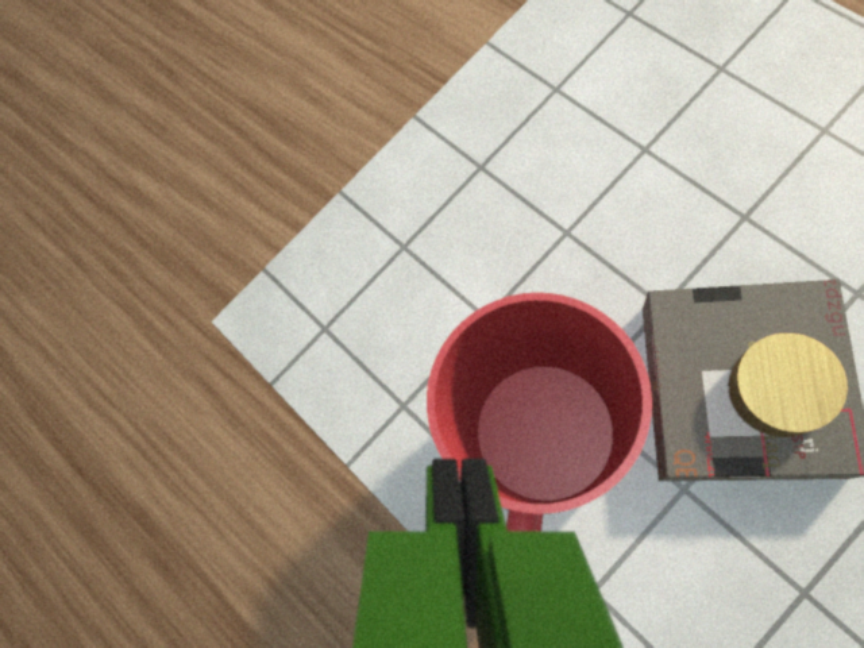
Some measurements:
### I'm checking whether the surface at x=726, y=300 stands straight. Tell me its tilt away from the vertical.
90 degrees.

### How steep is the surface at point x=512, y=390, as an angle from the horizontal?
0 degrees.

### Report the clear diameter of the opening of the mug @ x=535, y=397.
2.6 inches.

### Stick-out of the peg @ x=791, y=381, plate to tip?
0.7 inches.

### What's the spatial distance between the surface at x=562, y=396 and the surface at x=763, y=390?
3.2 inches.

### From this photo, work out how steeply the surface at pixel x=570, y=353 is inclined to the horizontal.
87 degrees.

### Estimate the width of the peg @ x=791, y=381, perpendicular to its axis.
1.5 inches.

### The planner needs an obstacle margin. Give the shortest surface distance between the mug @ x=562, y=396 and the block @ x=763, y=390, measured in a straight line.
0.5 inches.

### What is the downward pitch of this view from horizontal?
70 degrees.

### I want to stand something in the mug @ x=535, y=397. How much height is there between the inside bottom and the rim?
3.4 inches.

